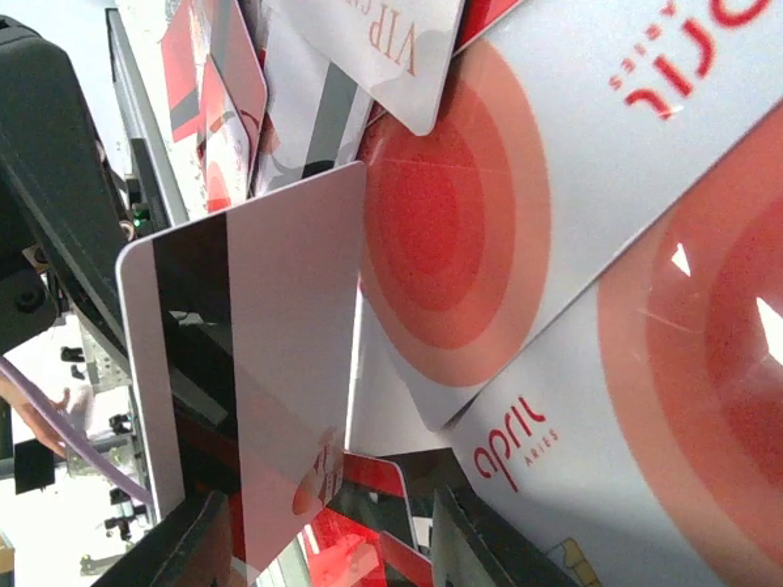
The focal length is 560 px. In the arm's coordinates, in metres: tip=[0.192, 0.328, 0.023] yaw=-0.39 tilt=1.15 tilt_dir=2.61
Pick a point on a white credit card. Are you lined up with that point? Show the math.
White credit card: pixel (388, 38)
Going straight down, the gripper lands at: (432, 491)
Error right in the image ≈ -0.010 m
Error up in the image ≈ 0.076 m
Image right, in the arm's axes = (cos(yaw), sin(yaw)) = (cos(-0.39), sin(-0.39)) = (0.925, -0.380)
Image up, in the arm's axes = (-sin(yaw), cos(yaw)) = (0.380, 0.925)
Move = error right × image right + error up × image up = -0.010 × (0.925, -0.380) + 0.076 × (0.380, 0.925) = (0.020, 0.074) m
Goal = tip + move = (0.192, 0.328) + (0.020, 0.074) = (0.212, 0.402) m
Length of the move = √(0.020² + 0.074²) = 0.077 m
Lined up (within 0.02 m)? 0.077 ≥ 0.02, so no
